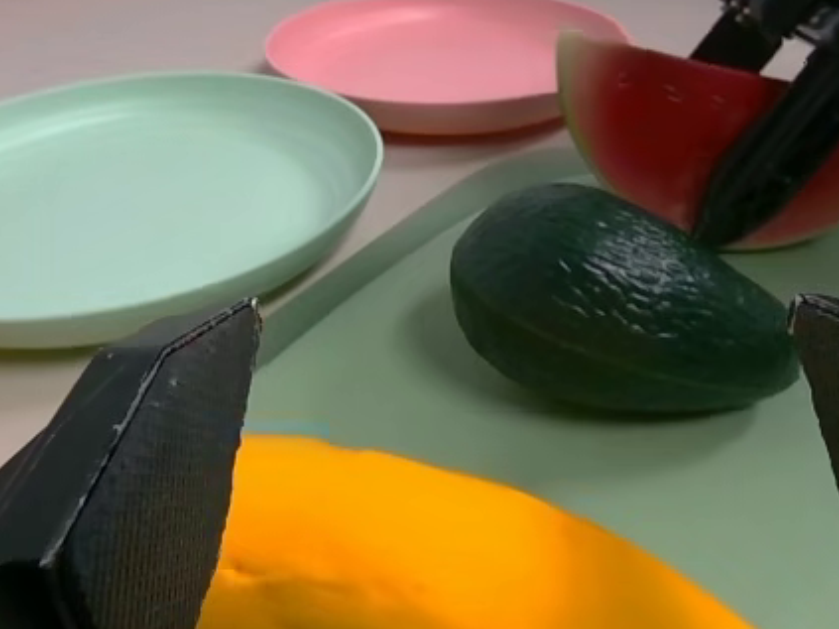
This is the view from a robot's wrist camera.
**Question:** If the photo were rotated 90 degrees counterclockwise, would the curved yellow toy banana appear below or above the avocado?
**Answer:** below

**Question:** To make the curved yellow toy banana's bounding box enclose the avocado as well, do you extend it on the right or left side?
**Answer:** right

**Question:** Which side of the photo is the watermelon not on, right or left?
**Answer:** left

